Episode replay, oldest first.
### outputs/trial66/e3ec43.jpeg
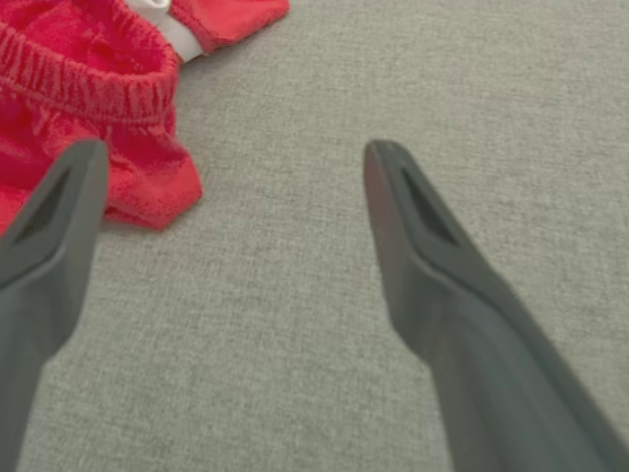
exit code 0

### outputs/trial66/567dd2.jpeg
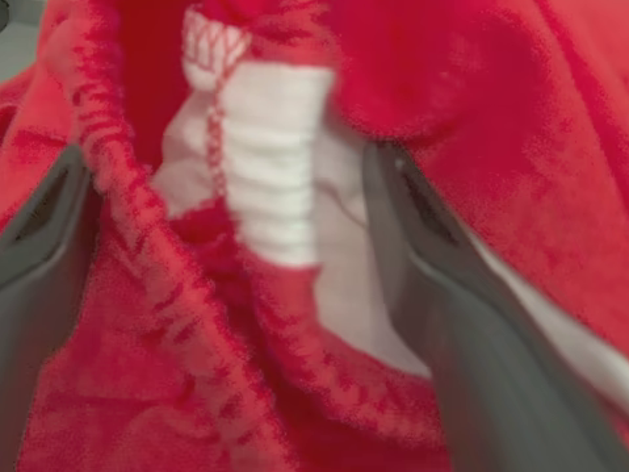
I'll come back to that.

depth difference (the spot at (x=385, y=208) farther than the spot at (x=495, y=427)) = 0.9 inches
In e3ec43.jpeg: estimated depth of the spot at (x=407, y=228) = 3.5 inches
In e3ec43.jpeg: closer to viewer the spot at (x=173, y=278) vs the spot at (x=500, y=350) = The spot at (x=500, y=350)
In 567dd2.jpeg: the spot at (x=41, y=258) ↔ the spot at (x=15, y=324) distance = 0.3 inches
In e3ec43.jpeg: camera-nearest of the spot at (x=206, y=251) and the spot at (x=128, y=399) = The spot at (x=128, y=399)
